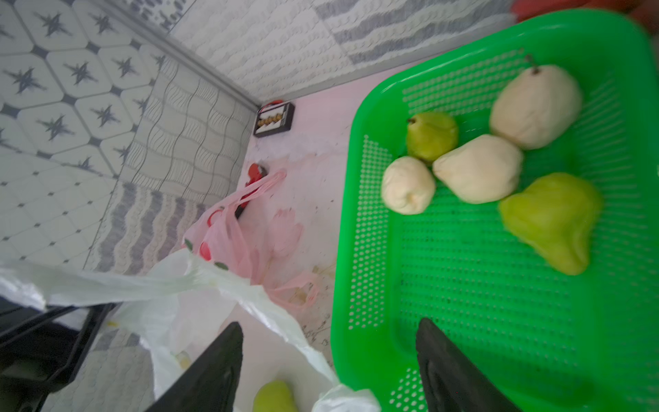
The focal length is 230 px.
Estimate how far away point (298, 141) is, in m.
0.561
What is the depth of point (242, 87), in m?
0.699
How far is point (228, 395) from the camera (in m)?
0.083
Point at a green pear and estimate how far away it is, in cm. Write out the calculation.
Location: (275, 396)
Endpoints: (256, 396), (293, 396)
Apparent size = 293 - 256 = 37 px
True size ~ 6.2 cm
Distance from the camera = focal length * true size / apparent size = 230 * 6.2 / 37 = 38.5 cm
